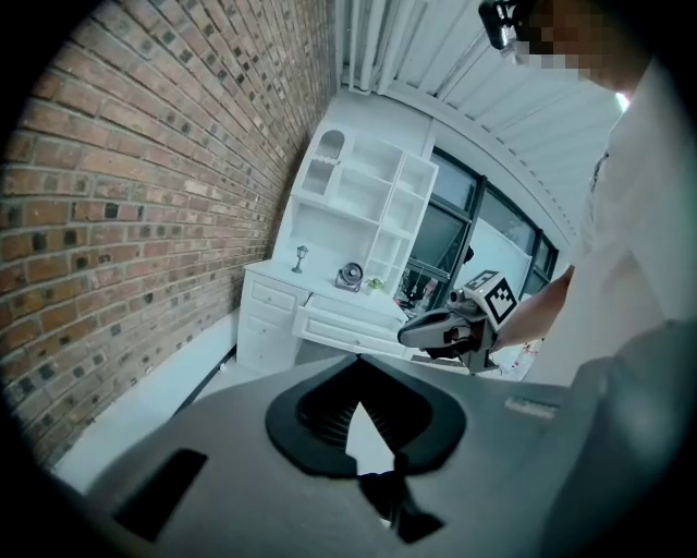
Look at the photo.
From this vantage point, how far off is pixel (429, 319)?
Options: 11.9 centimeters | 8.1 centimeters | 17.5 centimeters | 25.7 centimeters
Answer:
25.7 centimeters
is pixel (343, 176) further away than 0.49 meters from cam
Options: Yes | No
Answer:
Yes
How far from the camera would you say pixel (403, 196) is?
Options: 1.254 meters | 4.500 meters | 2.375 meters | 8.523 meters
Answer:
1.254 meters
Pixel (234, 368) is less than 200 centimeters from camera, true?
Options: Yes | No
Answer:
Yes
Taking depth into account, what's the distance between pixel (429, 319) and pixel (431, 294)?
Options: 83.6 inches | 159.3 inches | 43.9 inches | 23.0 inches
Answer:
83.6 inches
